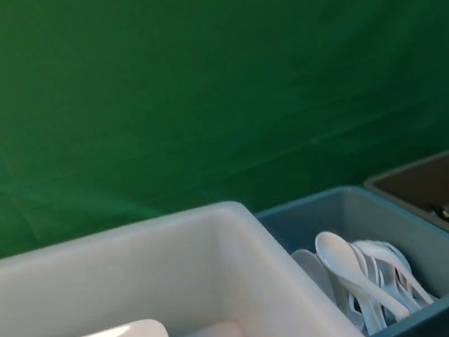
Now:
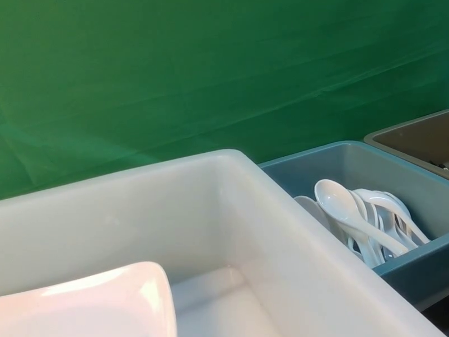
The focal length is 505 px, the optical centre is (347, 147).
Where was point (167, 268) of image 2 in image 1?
[168, 326]
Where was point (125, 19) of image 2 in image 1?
[130, 78]
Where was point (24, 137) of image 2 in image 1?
[29, 196]
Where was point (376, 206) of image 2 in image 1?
[376, 260]
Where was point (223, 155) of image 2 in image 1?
[224, 209]
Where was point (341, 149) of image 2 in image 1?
[341, 195]
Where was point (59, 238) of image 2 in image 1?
[61, 297]
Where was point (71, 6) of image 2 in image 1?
[78, 68]
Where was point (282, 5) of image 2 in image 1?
[285, 57]
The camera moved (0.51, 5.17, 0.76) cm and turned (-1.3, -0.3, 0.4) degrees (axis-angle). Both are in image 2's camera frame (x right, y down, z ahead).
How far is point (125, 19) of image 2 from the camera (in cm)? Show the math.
Same point in image 1: (130, 78)
Lens distortion: small
Corrected for the turn = (130, 78) rotated by (1.3, 0.3, -0.4) degrees = (132, 68)
Shift in y = 68 - 19 = 49 px
Pixels from centre = 68 - 147 = -79 px
Depth = (focal length * move down - pixels from centre * move ahead) / shift = (505 * 5.17 - (-79) * 0.76) / 49 = (2610.85 - (-60.04)) / 49 = 2670.89 / 49 = 54.5 cm
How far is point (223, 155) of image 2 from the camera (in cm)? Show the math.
Same point in image 1: (224, 209)
Lens distortion: small
Corrected for the turn = (224, 209) rotated by (1.3, 0.3, -0.4) degrees = (227, 198)
Shift in y = 198 - 155 = 43 px
Pixels from centre = 198 - 147 = 51 px
Depth = (focal length * move down - pixels from centre * move ahead) / shift = (505 * 5.17 - 51 * 0.76) / 43 = (2610.85 - 38.76) / 43 = 2572.09 / 43 = 59.8 cm
